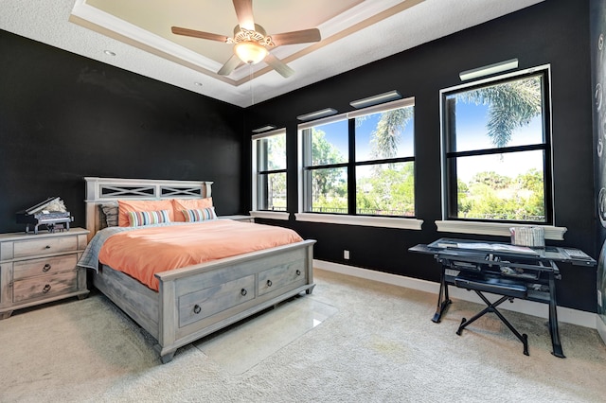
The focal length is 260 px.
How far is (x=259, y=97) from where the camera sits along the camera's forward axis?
4.96 meters

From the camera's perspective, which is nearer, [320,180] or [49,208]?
[49,208]

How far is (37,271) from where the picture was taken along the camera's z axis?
8.73ft

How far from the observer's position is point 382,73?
3.57m

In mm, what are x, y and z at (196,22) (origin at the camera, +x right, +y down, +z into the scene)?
(-1258, -2119, 3119)

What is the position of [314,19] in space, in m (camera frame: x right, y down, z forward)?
(0.14, -2.13, 3.08)

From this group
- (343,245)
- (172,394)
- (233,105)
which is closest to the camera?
(172,394)

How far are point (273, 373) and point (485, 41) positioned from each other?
12.2ft

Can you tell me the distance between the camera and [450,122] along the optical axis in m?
3.12

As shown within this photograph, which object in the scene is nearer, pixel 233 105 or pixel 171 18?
pixel 171 18

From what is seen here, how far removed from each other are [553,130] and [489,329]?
1907mm

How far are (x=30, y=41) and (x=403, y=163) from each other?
15.5 ft

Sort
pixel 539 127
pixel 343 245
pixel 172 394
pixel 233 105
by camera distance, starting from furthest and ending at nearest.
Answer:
pixel 233 105 → pixel 343 245 → pixel 539 127 → pixel 172 394

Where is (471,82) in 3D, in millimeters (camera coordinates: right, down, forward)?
(1837, -1299, 2887)

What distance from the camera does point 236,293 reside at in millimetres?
2311

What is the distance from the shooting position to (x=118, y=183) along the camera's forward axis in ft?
12.2

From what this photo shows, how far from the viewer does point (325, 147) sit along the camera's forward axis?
4371 millimetres

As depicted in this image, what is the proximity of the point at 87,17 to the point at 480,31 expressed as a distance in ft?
14.0

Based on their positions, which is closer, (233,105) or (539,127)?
(539,127)

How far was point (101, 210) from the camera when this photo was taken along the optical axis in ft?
11.4

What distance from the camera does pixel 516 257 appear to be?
82.6 inches

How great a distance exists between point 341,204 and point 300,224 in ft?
2.69

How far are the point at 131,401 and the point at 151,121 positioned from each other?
3832 millimetres
